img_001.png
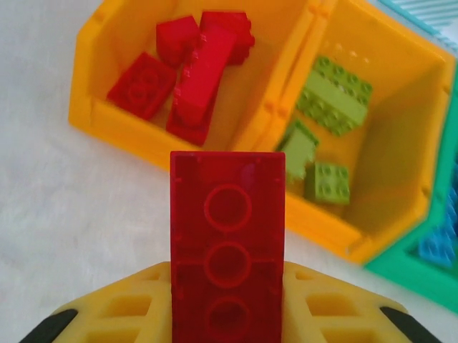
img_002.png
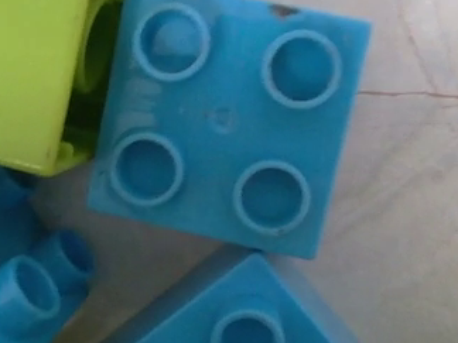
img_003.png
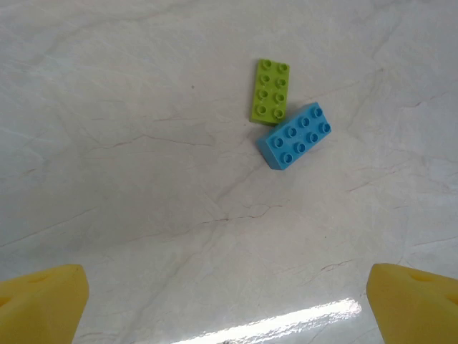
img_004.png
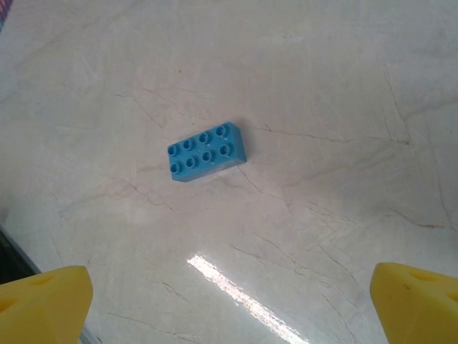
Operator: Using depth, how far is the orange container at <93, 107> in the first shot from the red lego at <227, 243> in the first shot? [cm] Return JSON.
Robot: {"estimate_cm": 15.4}
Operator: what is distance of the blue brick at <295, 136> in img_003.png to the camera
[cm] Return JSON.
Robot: {"estimate_cm": 23.9}
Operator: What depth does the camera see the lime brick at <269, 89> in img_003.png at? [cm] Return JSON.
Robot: {"estimate_cm": 26.6}
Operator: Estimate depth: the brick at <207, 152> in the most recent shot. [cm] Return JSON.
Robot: {"estimate_cm": 22.5}
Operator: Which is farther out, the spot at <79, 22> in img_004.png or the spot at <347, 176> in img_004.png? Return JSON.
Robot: {"estimate": "spot at <79, 22> in img_004.png"}
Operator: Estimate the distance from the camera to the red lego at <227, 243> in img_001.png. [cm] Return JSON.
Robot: {"estimate_cm": 7.2}
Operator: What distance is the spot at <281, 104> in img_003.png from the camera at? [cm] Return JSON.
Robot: {"estimate_cm": 26.5}
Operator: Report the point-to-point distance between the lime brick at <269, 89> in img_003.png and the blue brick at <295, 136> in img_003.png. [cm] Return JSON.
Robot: {"estimate_cm": 5.7}
